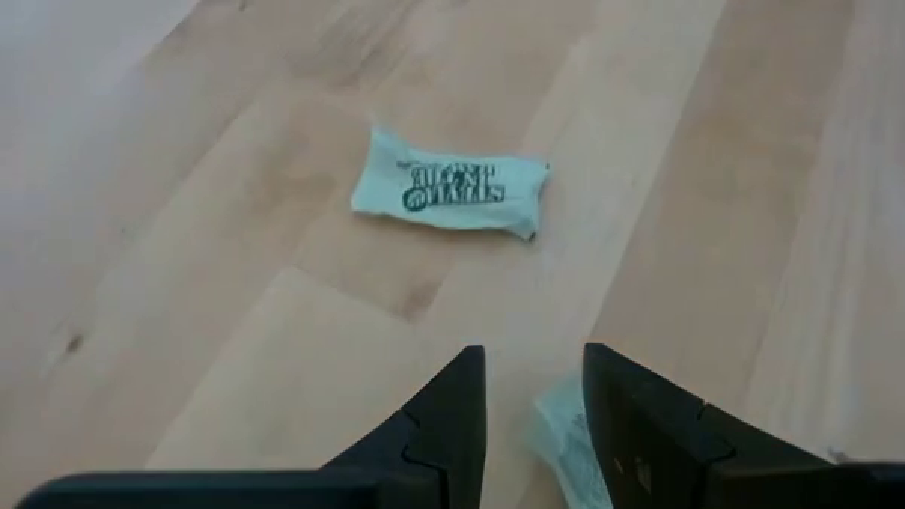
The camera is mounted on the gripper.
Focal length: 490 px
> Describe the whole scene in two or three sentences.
Two black gripper fingers reach in from the bottom of the view over a pale wooden surface. A small, light blue-green wrapped packet with dark printing lies in the open, and a similar one is partly hidden behind the right finger.
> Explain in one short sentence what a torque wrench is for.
A torque wrench tightens a nut or bolt to a chosen torque.
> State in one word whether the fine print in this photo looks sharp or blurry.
Blurry
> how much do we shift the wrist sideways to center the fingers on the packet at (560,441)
Around 0.010m right.
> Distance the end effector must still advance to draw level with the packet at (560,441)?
0.008m along the approach axis.
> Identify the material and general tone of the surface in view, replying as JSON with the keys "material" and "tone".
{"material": "wood", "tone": "light"}
